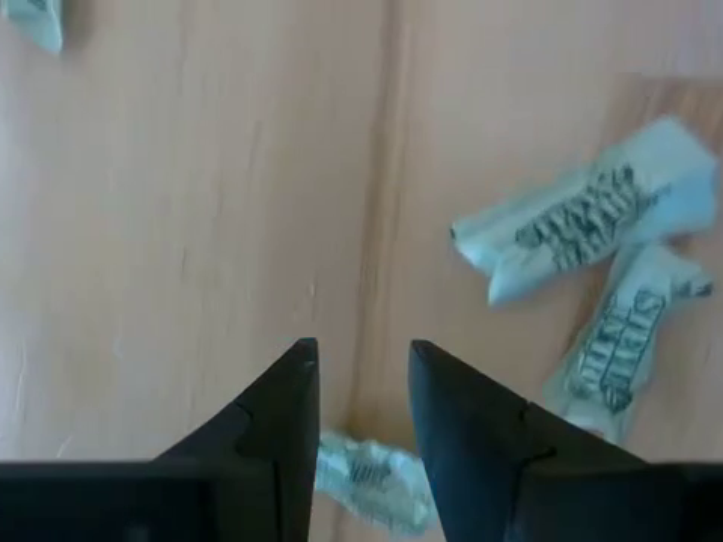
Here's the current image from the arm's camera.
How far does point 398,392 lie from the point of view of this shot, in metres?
The distance from the camera to point 398,392 is 0.138 meters.
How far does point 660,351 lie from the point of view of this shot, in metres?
The distance from the camera to point 660,351 is 0.131 meters.
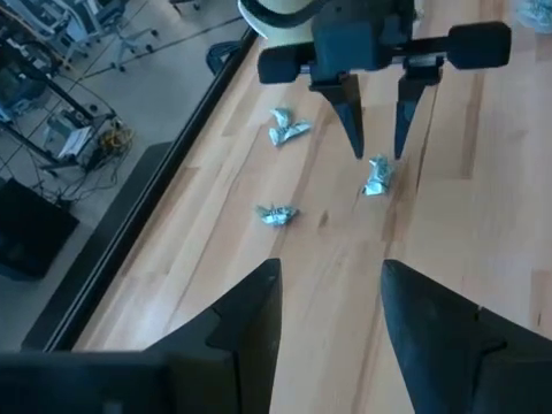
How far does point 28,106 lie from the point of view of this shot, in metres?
The distance from the camera to point 28,106 is 3.419 meters.
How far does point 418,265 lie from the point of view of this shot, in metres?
The distance from the camera to point 418,265 is 0.279 meters.
